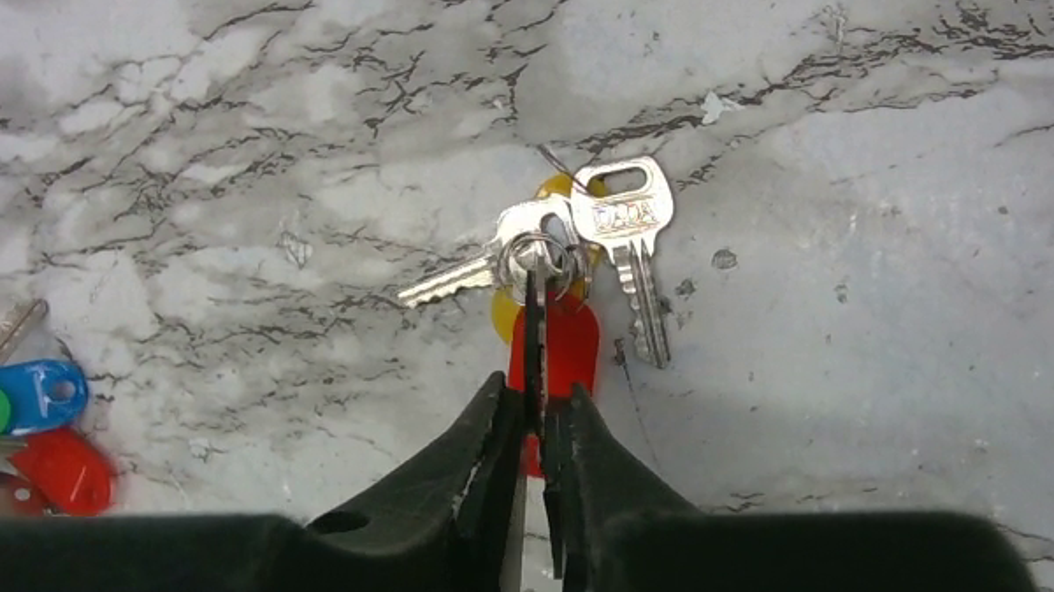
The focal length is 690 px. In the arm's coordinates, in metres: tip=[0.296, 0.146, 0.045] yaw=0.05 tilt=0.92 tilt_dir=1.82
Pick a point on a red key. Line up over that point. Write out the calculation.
Red key: at (571, 322)
Where the gripper would land: (548, 398)
Error right in the image ≈ 0.002 m
Error up in the image ≈ 0.017 m
Image right, in the arm's axes = (cos(yaw), sin(yaw)) = (cos(0.05), sin(0.05)) = (0.999, 0.050)
Image up, in the arm's axes = (-sin(yaw), cos(yaw)) = (-0.050, 0.999)
Move = error right × image right + error up × image up = 0.002 × (0.999, 0.050) + 0.017 × (-0.050, 0.999) = (0.001, 0.017) m
Goal = tip + move = (0.296, 0.146) + (0.001, 0.017) = (0.297, 0.163) m
Length of the move = √(0.001² + 0.017²) = 0.017 m
Lined up already (within 0.02 m)? 0.017 < 0.02, so yes
